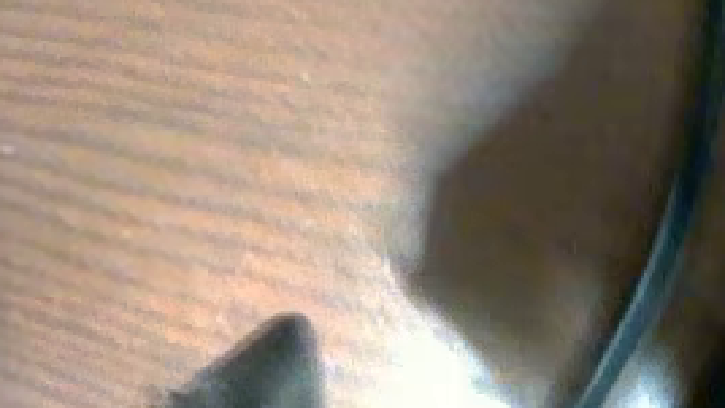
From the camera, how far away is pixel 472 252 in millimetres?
111

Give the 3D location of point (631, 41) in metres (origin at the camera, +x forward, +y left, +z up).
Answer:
(0.094, -0.030, 0.018)

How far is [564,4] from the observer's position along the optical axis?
0.097m

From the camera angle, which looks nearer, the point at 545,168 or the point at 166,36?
the point at 545,168

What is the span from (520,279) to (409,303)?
0.017m

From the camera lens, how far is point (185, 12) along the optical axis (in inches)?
5.06

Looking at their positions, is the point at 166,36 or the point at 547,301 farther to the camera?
the point at 166,36

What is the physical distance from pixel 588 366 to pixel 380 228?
3.2 centimetres

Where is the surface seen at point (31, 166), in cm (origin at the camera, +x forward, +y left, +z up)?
(15.3, 5.1, 0.7)

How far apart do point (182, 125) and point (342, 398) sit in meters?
0.045

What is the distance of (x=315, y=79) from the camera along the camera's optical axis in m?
0.119

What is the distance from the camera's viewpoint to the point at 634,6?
9.3 cm

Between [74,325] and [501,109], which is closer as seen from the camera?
[501,109]

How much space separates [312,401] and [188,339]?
2.3 centimetres

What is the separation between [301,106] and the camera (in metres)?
0.121

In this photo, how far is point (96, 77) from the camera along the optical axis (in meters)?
0.141

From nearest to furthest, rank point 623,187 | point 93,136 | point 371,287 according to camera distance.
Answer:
point 623,187 < point 371,287 < point 93,136

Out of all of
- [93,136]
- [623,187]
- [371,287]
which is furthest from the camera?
[93,136]

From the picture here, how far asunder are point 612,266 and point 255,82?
5.5 cm

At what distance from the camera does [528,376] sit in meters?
0.111

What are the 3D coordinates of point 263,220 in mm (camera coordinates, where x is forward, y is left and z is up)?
(129, 13, -2)

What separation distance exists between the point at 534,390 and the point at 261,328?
4.2 cm

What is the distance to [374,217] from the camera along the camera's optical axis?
11.8cm
